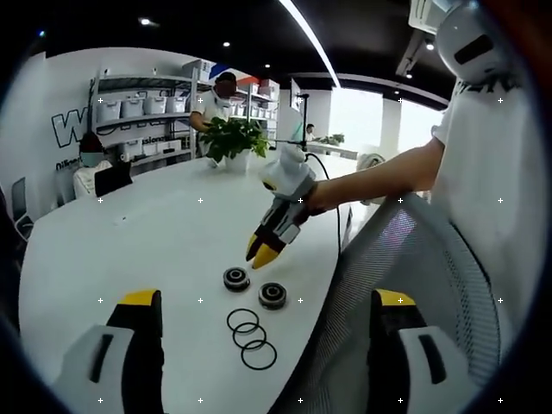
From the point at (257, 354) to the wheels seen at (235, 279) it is 12 centimeters.
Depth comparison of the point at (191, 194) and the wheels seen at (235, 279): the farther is the point at (191, 194).
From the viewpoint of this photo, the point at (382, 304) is 8 centimeters away.
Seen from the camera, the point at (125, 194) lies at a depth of 62 centimeters.
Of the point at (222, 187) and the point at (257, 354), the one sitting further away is the point at (222, 187).
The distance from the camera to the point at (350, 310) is 22 centimeters.
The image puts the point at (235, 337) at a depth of 19 centimeters.
